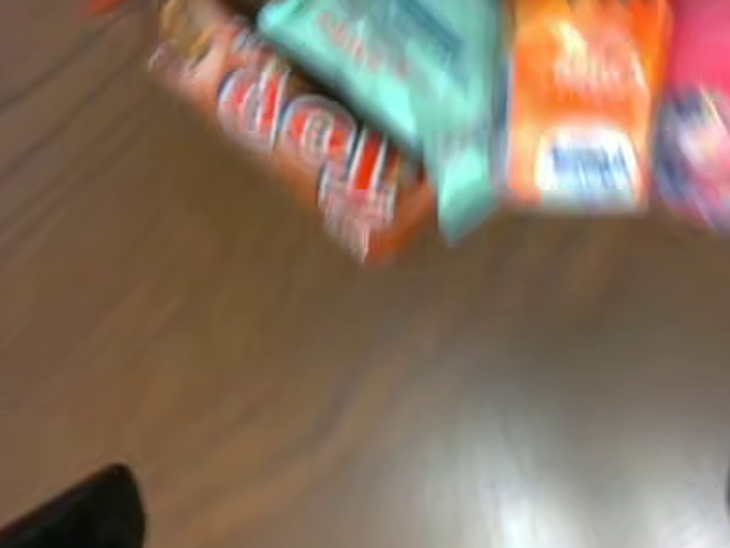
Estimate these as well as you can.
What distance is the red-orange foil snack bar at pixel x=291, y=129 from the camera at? 26.5 cm
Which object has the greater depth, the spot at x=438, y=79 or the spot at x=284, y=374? the spot at x=284, y=374
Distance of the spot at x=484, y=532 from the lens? 30.1 cm
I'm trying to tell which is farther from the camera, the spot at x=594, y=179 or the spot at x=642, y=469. the spot at x=642, y=469
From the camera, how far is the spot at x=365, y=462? 31.0 cm
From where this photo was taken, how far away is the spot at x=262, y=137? 27.1 cm
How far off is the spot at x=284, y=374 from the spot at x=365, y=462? 6.2 cm
